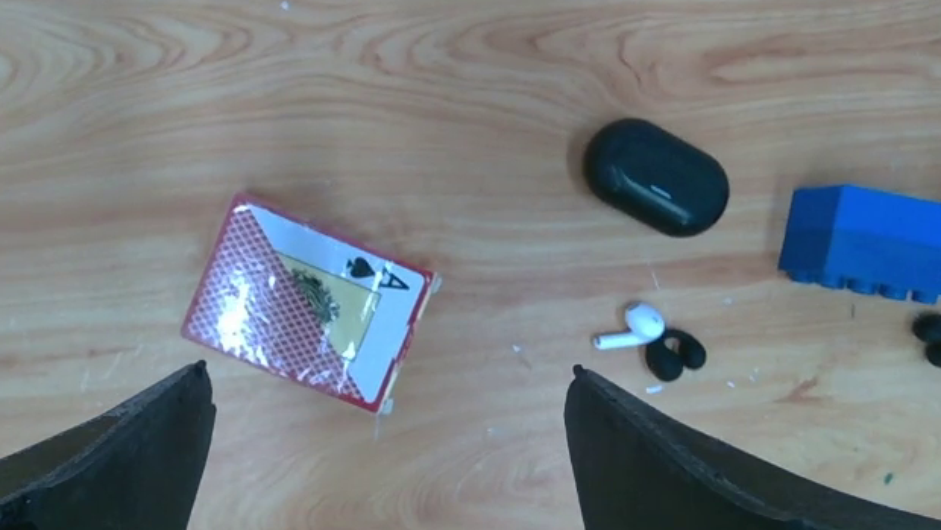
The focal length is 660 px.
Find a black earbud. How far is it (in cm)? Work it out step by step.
Location: (674, 353)
Edges: (649, 365), (699, 340)
Span in pixels = √((699 − 649)² + (365 − 340)²) = 56 px
Real span ≈ 2.7 cm
Depth = focal length × real span / span in pixels = 660 × 2.7 / 56 = 31.8 cm
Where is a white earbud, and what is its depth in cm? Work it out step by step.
Location: (644, 318)
Edges: (616, 348), (656, 309)
Span in pixels = √((656 − 616)² + (348 − 309)²) = 56 px
Real span ≈ 2.5 cm
Depth = focal length × real span / span in pixels = 660 × 2.5 / 56 = 29.5 cm
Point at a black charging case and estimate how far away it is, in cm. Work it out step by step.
Location: (653, 175)
Edges: (590, 141), (722, 214)
Span in pixels = √((722 − 590)² + (214 − 141)²) = 151 px
Real span ≈ 6.6 cm
Depth = focal length × real span / span in pixels = 660 × 6.6 / 151 = 28.8 cm
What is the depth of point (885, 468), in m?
0.33
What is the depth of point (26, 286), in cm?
28.7
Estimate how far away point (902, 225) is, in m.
0.28
